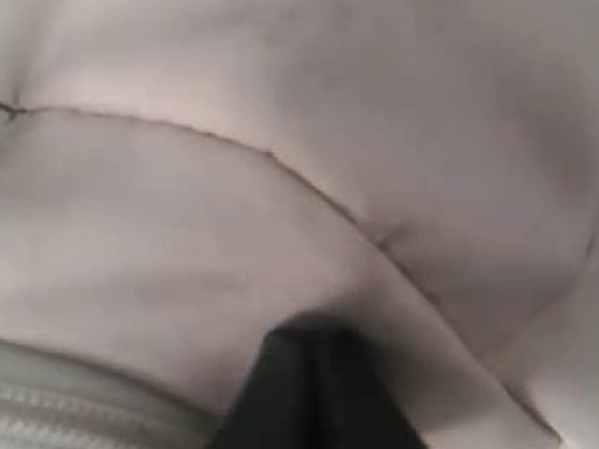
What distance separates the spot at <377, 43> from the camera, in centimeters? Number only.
11.3

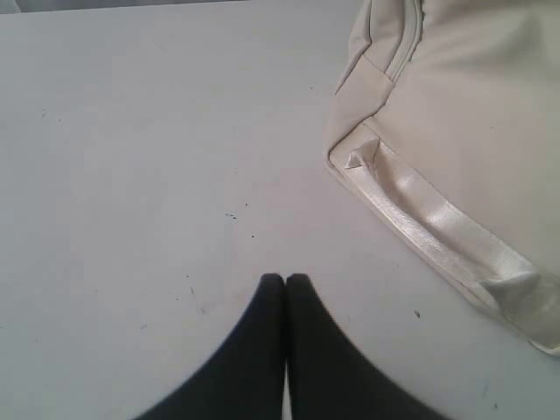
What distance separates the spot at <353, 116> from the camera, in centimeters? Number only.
35.9

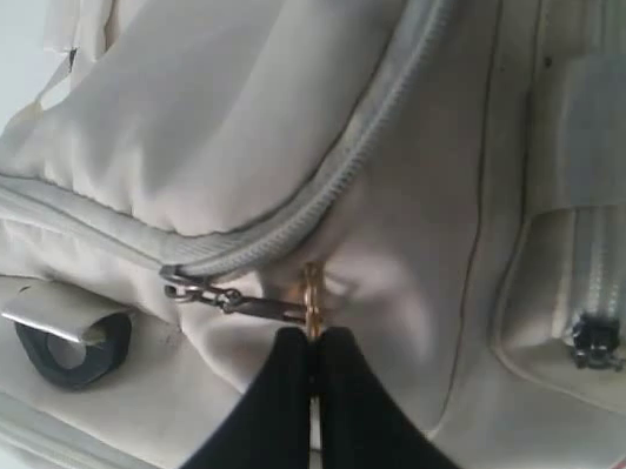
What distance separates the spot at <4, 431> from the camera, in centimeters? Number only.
18.7

